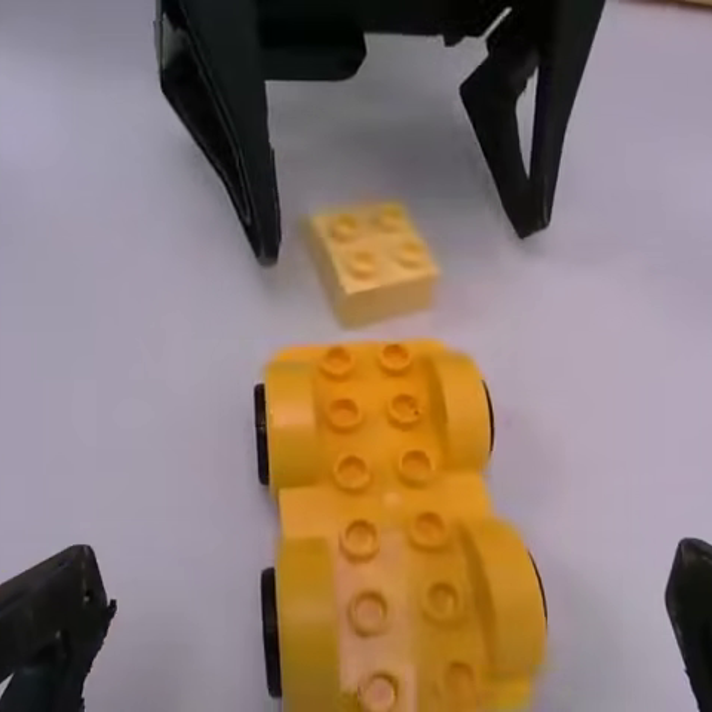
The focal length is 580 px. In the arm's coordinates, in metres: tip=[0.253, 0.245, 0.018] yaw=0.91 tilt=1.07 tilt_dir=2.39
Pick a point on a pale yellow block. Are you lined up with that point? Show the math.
Pale yellow block: pixel (376, 266)
Going straight down, the gripper lands at: (364, 618)
Offset right in the picture ≈ 0.003 m
Offset up in the picture ≈ 0.102 m
Picture right, in the arm's axes = (cos(yaw), sin(yaw)) = (cos(0.91), sin(0.91)) = (0.614, 0.790)
Picture up, in the arm's axes = (-sin(yaw), cos(yaw)) = (-0.790, 0.614)
Move = offset right * picture right + offset up * picture up = 0.003 * (0.614, 0.790) + 0.102 * (-0.790, 0.614) = (-0.079, 0.065) m
New position = tip + move = (0.253, 0.245) + (-0.079, 0.065) = (0.174, 0.310) m
Distance to move = sqrt((-0.079)^2 + 0.065^2) = 0.102 m
Lined up (within 0.02 m)? 0.102 >= 0.02, so no
